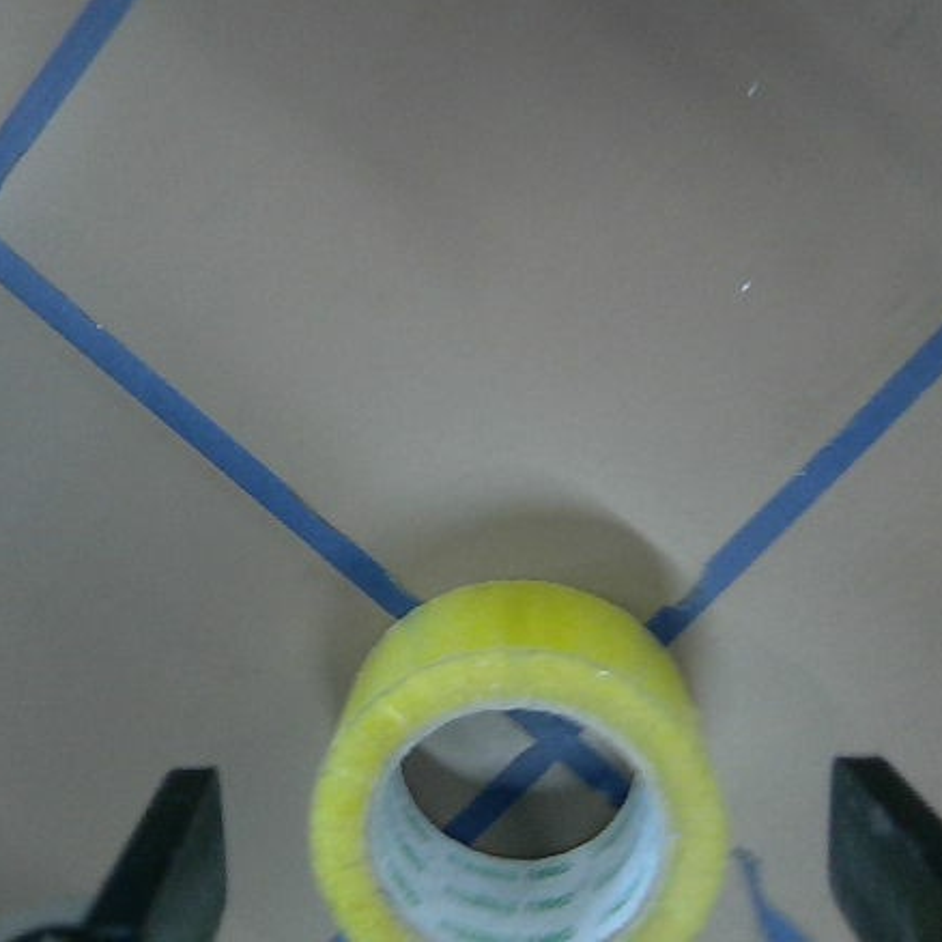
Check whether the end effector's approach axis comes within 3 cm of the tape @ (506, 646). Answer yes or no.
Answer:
Yes
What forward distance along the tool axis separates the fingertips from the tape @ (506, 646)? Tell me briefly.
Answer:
About 10.1 cm along the axis.
